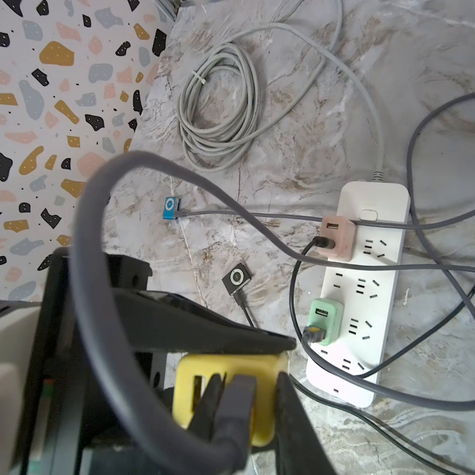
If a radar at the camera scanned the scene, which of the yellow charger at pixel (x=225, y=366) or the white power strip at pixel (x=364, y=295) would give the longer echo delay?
the white power strip
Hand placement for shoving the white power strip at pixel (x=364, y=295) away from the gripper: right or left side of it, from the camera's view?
left
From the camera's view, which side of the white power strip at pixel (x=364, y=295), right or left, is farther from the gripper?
right
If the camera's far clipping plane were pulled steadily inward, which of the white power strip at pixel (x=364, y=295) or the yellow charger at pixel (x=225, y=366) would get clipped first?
the white power strip
